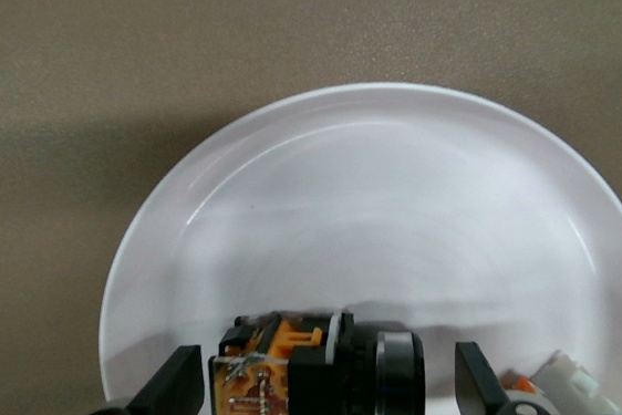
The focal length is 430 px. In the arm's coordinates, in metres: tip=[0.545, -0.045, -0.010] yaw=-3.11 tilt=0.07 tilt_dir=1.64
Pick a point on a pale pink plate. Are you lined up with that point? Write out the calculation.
Pale pink plate: at (389, 205)
Where the gripper would land: (328, 351)
Error right in the image ~ 0.023 m
Error up in the image ~ 0.058 m
Image right, in the arm's axes = (cos(yaw), sin(yaw)) = (cos(-3.11), sin(-3.11)) = (-1.000, -0.032)
Image up, in the arm's axes = (-sin(yaw), cos(yaw)) = (0.032, -1.000)
Move = error right * image right + error up * image up = 0.023 * (-1.000, -0.032) + 0.058 * (0.032, -1.000) = (-0.021, -0.059) m
Target = tip + move = (0.545, -0.045) + (-0.021, -0.059) = (0.524, -0.104) m
Length of the move = sqrt((-0.021)**2 + (-0.059)**2) = 0.063 m
Lined up (within 0.02 m)? 0.063 >= 0.02, so no
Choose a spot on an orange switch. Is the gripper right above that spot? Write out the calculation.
Orange switch: at (298, 383)
Where the gripper would land: (328, 351)
Error right in the image ~ -0.007 m
Error up in the image ~ 0.009 m (as if seen from straight overhead; perspective puts the point's pixel below the landing spot)
Image right, in the arm's axes = (cos(yaw), sin(yaw)) = (cos(-3.11), sin(-3.11)) = (-1.000, -0.032)
Image up, in the arm's axes = (-sin(yaw), cos(yaw)) = (0.032, -1.000)
Move = error right * image right + error up * image up = -0.007 * (-1.000, -0.032) + 0.009 * (0.032, -1.000) = (0.007, -0.009) m
Target = tip + move = (0.545, -0.045) + (0.007, -0.009) = (0.552, -0.054) m
Length of the move = sqrt(0.007**2 + (-0.009)**2) = 0.011 m
Lined up (within 0.02 m)? 0.011 < 0.02, so yes
